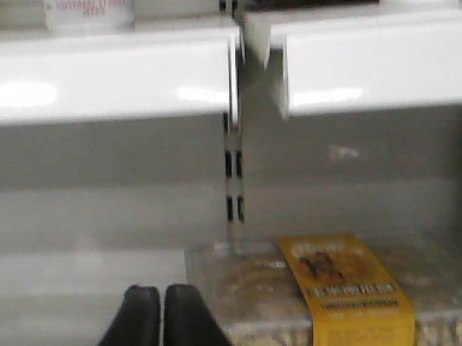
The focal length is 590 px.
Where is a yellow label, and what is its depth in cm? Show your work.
Position in the image: (361, 312)
Edges: (313, 326), (410, 305)
Size in the image = sqrt((410 - 313)^2 + (326 - 305)^2) = 99 px
True size: about 7.1 cm
Depth = focal length * true size / size in the image = 590 * 7.1 / 99 = 42.3 cm
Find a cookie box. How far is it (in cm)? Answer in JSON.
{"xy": [245, 280], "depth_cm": 50.1}
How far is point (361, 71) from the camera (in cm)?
22.5
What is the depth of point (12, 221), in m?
0.674
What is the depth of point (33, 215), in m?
0.670
